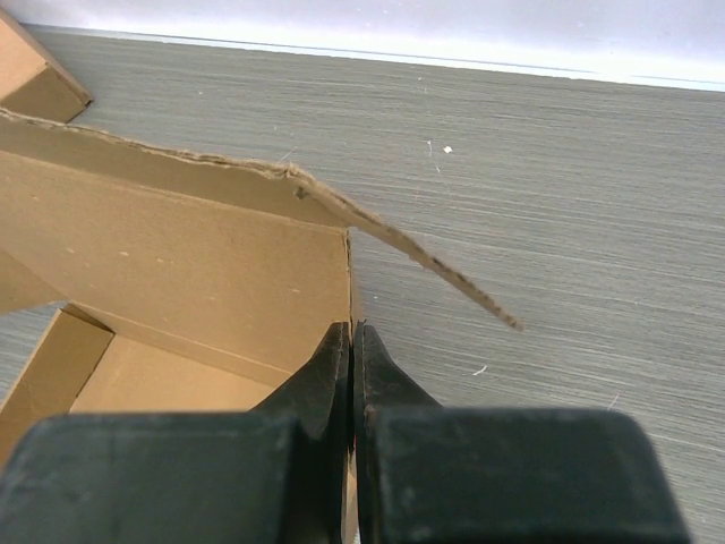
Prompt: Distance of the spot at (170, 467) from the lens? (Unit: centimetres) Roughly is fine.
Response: Roughly 3 cm

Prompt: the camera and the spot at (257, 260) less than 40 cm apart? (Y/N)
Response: Y

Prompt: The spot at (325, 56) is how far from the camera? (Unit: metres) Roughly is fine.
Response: Roughly 0.49 m

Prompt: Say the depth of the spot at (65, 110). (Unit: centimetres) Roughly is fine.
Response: Roughly 49 cm

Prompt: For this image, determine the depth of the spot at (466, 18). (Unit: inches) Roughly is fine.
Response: Roughly 17 in

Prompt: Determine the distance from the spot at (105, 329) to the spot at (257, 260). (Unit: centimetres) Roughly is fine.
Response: Roughly 28 cm

